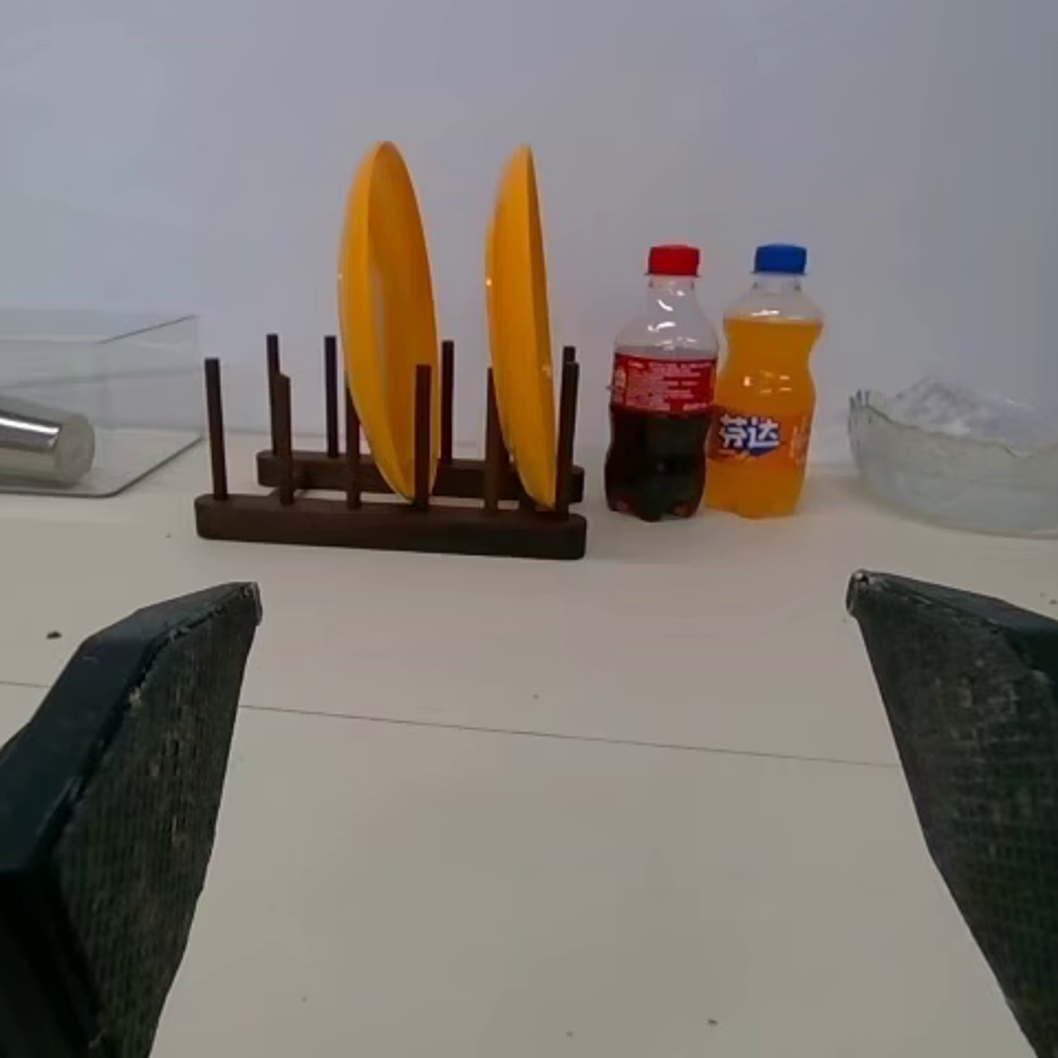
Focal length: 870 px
> Give me the depth of the cola bottle at (655, 384). Give it in centimetres. Answer in JSON.
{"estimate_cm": 47.7}
> Give me the depth of the orange bottle at (759, 380). Give it in centimetres. Answer in JSON.
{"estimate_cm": 48.9}
> Width of the orange bottle at (759, 380) please. Give it in centimetres. Answer in JSON.
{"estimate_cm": 5.5}
> What is the longest measurement of the orange bottle at (759, 380)? Give it in centimetres. Answer in JSON.
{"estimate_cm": 15.6}
